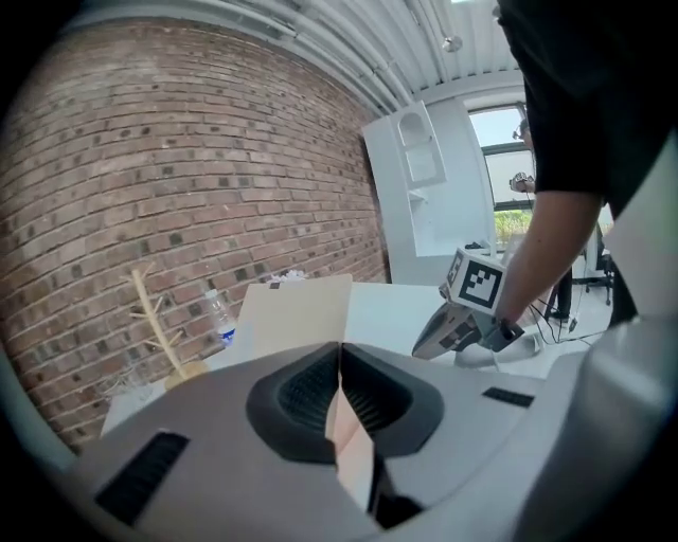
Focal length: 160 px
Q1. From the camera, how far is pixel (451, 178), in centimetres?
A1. 170.7 cm.

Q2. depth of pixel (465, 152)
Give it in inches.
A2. 58.9 in.

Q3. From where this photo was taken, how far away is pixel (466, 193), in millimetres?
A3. 1651 mm.

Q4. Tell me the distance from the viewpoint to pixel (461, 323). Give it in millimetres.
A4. 188 mm.

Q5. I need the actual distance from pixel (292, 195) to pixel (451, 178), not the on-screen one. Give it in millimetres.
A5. 2149 mm.

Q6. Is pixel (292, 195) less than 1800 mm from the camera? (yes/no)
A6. Yes.

